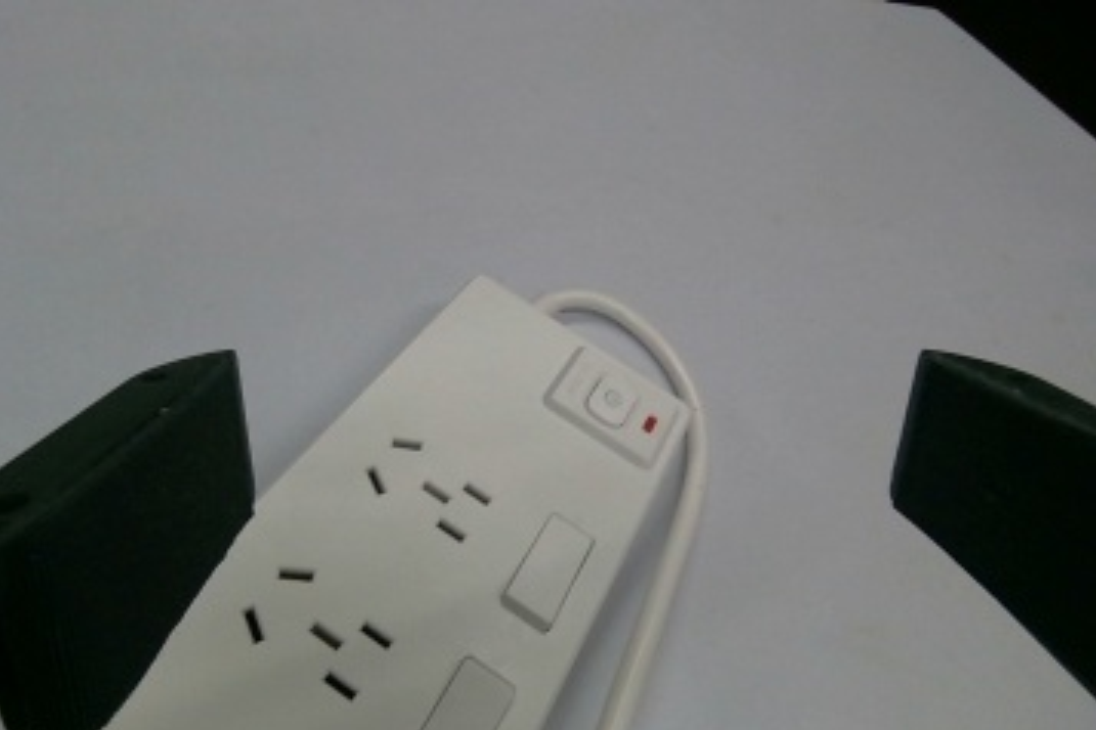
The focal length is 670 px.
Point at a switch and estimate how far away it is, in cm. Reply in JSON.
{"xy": [548, 572], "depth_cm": 17.2}
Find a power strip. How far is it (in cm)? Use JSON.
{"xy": [391, 621], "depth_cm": 15.4}
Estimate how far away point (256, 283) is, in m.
0.228
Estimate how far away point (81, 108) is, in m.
0.249
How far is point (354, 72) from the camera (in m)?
0.306
